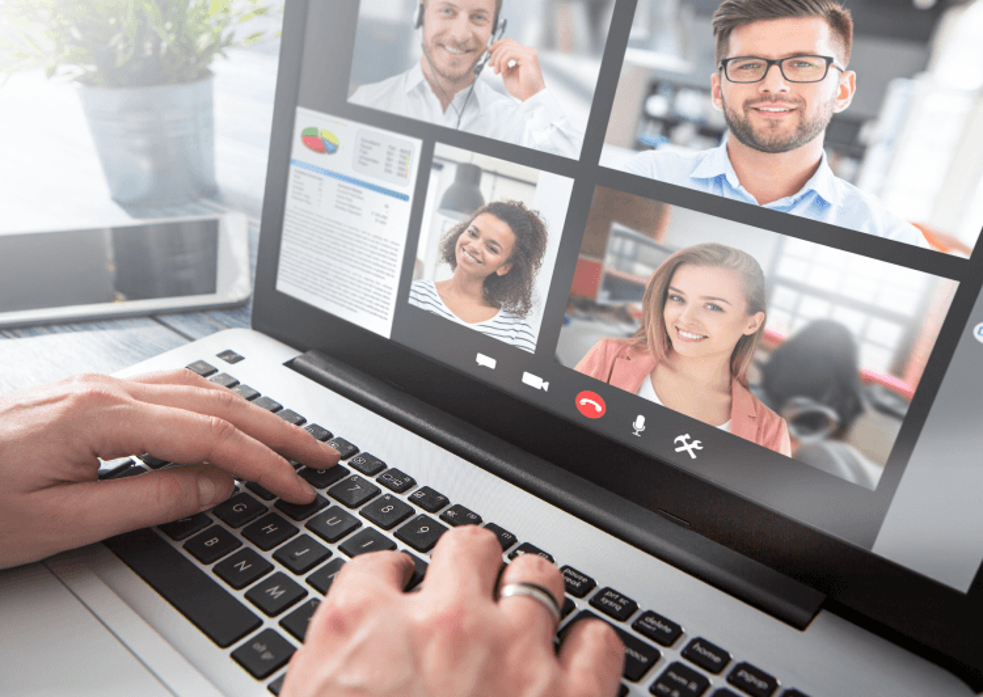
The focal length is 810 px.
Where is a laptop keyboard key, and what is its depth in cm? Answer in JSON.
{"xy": [185, 586], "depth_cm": 30.1}
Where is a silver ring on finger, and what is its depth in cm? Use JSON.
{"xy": [534, 595], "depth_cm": 27.4}
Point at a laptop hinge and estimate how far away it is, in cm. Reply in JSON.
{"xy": [574, 493], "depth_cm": 36.3}
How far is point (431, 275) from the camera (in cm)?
40.2
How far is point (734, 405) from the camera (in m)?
0.325
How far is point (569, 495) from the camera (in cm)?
36.2
